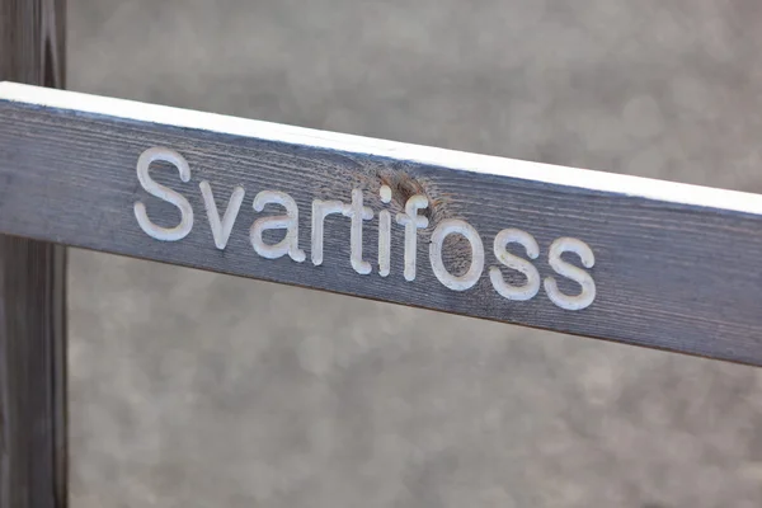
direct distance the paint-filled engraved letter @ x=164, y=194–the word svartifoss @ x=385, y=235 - 15.6 cm.
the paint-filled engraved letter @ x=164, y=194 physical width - 3.2 cm.
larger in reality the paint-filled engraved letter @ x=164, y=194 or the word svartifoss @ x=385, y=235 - The word svartifoss.
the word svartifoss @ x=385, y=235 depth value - 96.3 cm.
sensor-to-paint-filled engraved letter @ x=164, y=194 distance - 100.1 cm.
